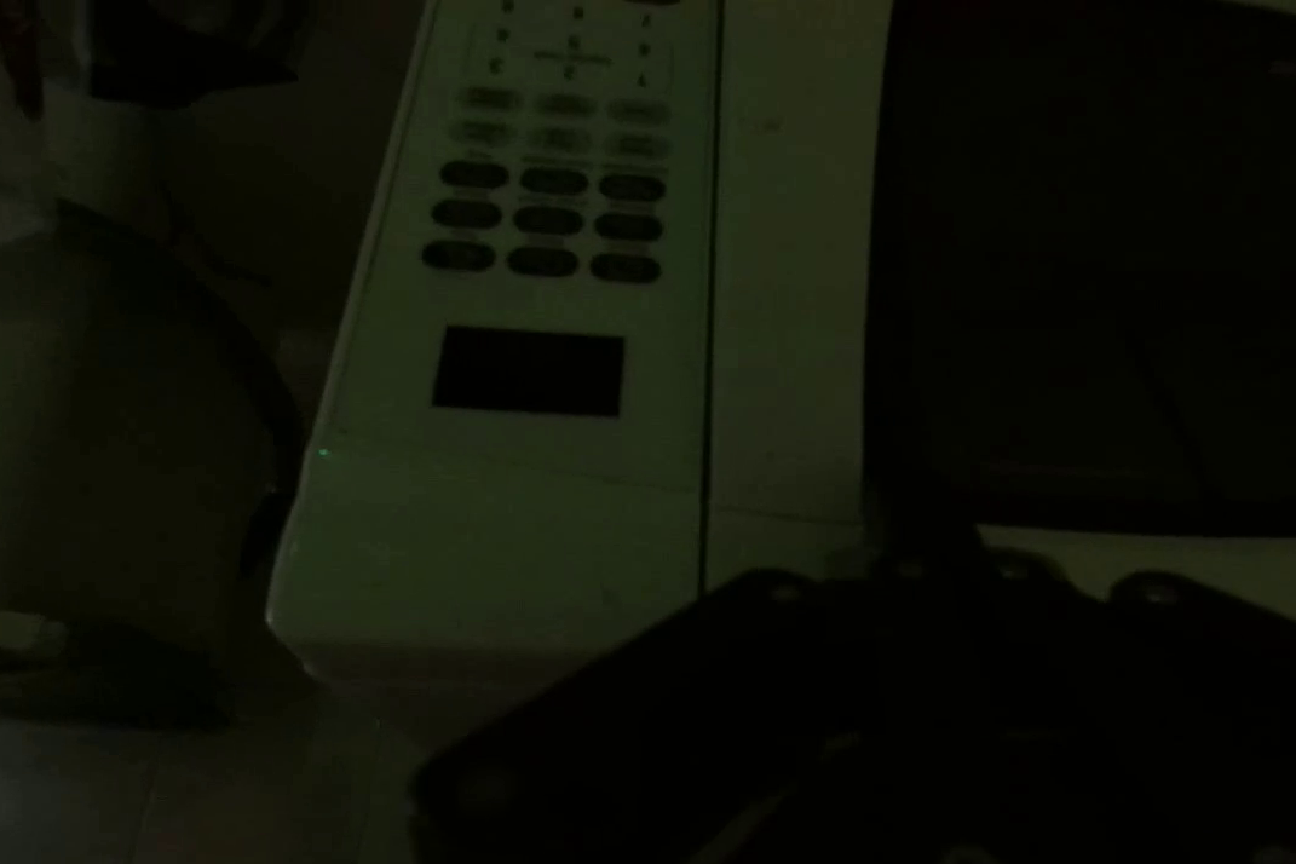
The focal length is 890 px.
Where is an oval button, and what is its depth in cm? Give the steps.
Position in the image: (547, 220)
Edges: (516, 220), (582, 220)
Size in the image = 582 - 516 = 66 px
True size ≈ 1.5 cm
Depth = focal length · true size / size in the image = 890 · 1.5 / 66 = 20.2 cm
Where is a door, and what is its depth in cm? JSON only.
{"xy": [1124, 278], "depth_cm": 22.1}
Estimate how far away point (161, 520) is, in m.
0.389
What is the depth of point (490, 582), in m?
0.162
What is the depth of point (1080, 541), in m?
0.185
